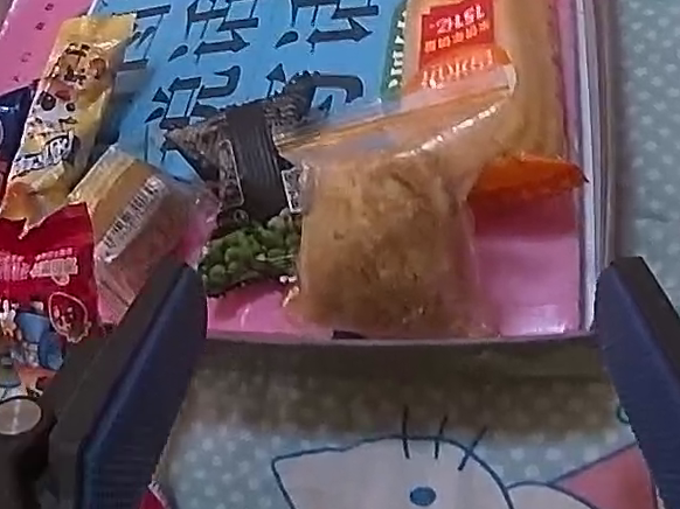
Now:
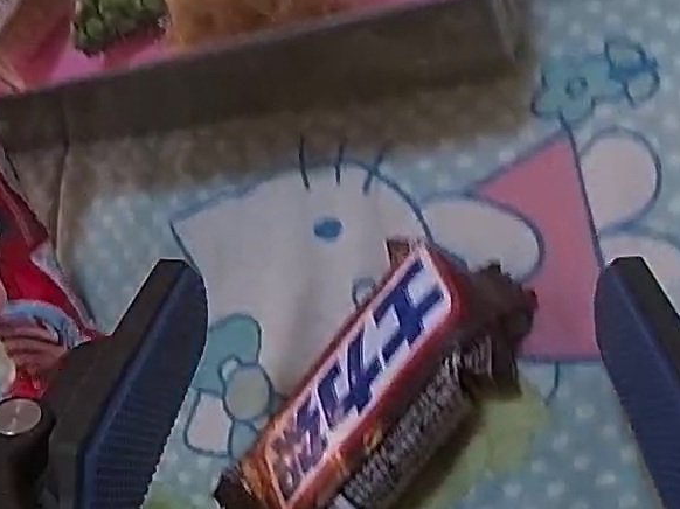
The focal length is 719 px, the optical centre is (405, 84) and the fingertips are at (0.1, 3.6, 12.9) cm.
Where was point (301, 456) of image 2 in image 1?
out of view
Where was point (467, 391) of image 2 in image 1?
out of view
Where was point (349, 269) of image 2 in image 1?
out of view
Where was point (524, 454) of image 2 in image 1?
out of view
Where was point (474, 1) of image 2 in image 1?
[584, 341]
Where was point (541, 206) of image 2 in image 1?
[615, 502]
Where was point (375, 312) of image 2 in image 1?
out of view
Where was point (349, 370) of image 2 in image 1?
out of view
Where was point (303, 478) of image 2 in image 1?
out of view
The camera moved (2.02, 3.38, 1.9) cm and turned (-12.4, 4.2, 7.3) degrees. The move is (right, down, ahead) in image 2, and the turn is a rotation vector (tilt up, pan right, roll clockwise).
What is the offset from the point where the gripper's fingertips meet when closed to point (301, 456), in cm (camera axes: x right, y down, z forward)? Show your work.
In image 1: out of view, so can't triangulate
Depth by eye ≈ 12.3 cm
Right of the camera ≈ -2.0 cm
Down from the camera ≈ 7.1 cm
Offset = (right, down, depth) − fingertips = (-2.0, 7.1, 12.3) − (0.1, 3.6, 12.9) = (-2.1, 3.5, -0.6) cm
Between the fingers? no
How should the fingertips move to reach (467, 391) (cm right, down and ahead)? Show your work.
In image 1: out of view, so can't triangulate
Depth by eye ≈ 12.3 cm
Right of the camera ≈ 1.1 cm
Down from the camera ≈ 5.6 cm
Offset = (right, down, depth) − fingertips = (1.1, 5.6, 12.3) − (0.1, 3.6, 12.9) = (1.0, 2.0, -0.6) cm
Between the fingers? maybe
